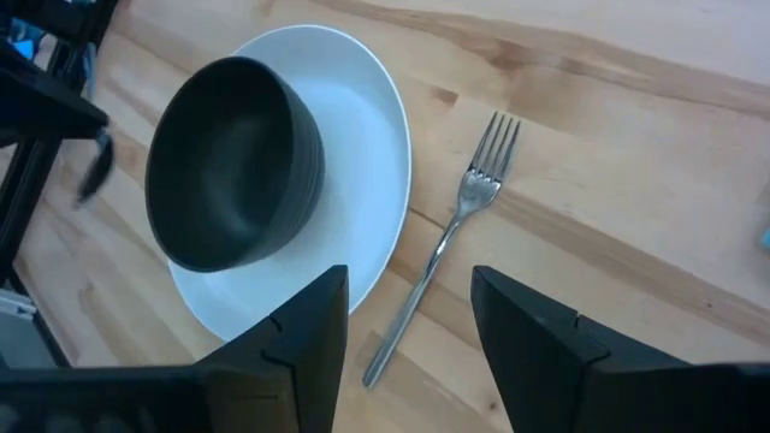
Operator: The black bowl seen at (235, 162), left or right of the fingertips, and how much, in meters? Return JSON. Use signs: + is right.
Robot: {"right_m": -0.135}
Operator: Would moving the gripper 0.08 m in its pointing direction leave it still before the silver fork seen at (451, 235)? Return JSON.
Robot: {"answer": true}
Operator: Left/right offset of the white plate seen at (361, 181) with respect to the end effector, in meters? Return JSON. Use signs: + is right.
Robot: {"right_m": -0.027}
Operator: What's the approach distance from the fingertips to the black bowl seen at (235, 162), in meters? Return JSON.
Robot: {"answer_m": 0.228}
